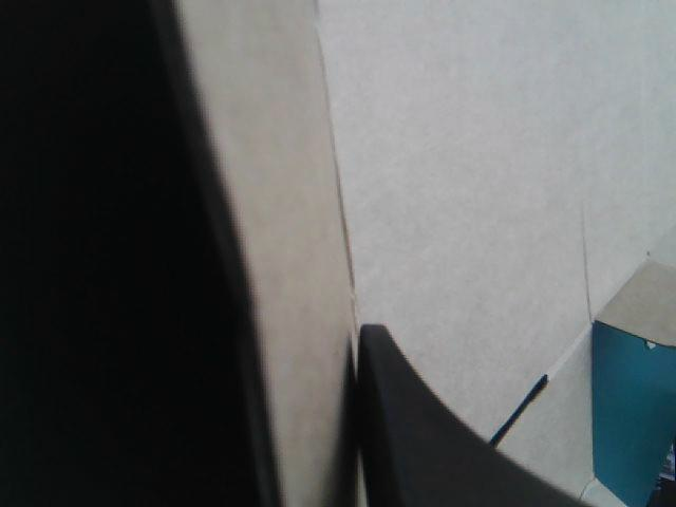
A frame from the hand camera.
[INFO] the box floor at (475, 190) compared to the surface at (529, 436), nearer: box floor at (475, 190)
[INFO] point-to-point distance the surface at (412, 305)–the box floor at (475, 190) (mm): 57
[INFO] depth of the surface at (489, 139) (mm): 214
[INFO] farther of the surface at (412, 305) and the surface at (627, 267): surface at (627, 267)
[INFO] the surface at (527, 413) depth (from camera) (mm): 260
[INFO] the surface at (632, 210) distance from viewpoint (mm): 355
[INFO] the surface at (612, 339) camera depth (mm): 310
